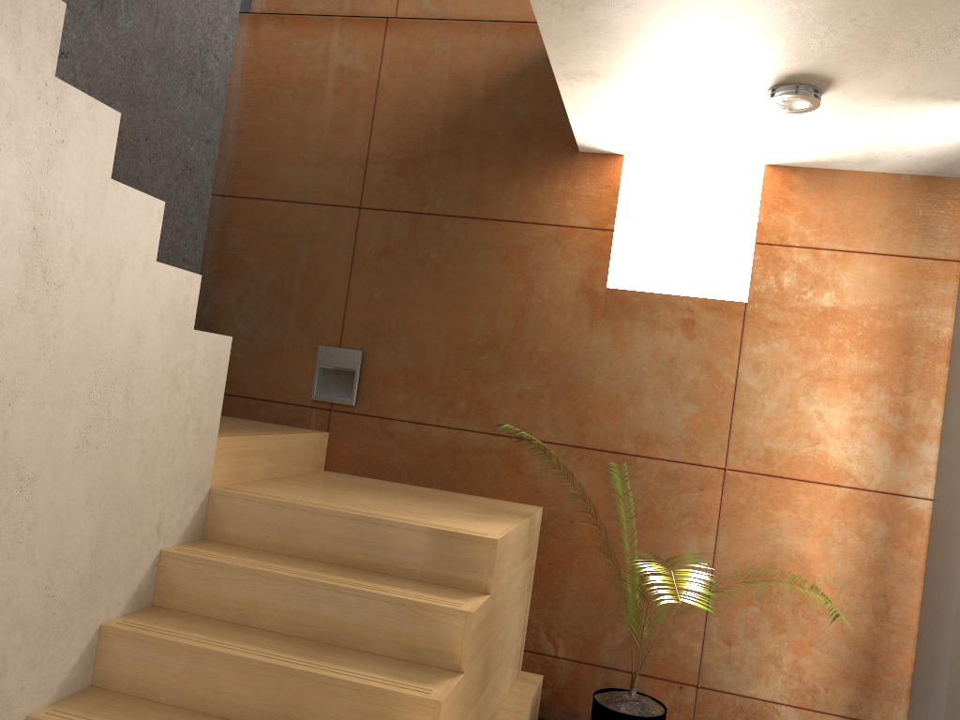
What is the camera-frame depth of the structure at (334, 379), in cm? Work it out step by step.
Opposite edges: (340, 348), (333, 402)
Actual size parallel to the image plane: about 26.4 cm
Size in pixels = sqrt((340 - 333)^2 + (402 - 348)^2) = 54 px
Focal length: about 830 px
Distance from the camera = focal length * actual size / size in pixels = 830 * 26.4 / 54 = 405.8 cm
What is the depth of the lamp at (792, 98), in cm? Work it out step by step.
Opposite edges: (769, 97), (821, 97)
Actual size parallel to the image plane: about 17.1 cm
Size in pixels = 821 - 769 = 52 px
Distance from the camera = focal length * actual size / size in pixels = 830 * 17.1 / 52 = 272.9 cm
